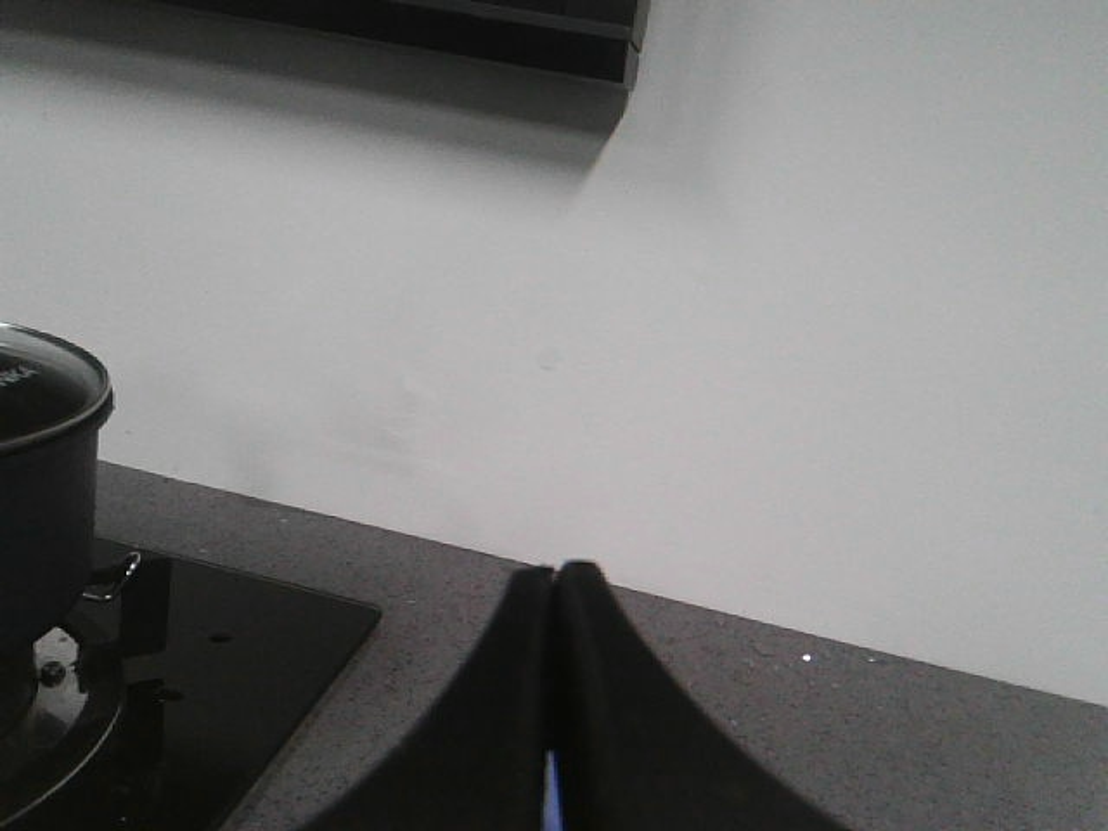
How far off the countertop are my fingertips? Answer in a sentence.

The tool tip's height over the countertop is 216 millimeters.

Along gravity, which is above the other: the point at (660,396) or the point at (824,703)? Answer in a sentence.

The one that's higher is the point at (660,396).

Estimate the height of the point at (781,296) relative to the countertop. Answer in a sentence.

Measured up from the countertop, the point at (781,296) is at 204 millimeters.

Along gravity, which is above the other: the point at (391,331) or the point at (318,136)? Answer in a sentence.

The one that's higher is the point at (318,136).

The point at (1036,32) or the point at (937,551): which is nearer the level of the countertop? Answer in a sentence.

Of the point at (1036,32) and the point at (937,551), the point at (937,551) is lower.

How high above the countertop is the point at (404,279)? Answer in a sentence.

Measured up from the countertop, the point at (404,279) is at 171 millimeters.

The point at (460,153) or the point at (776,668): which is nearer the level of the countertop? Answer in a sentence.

Of the point at (460,153) and the point at (776,668), the point at (776,668) is lower.

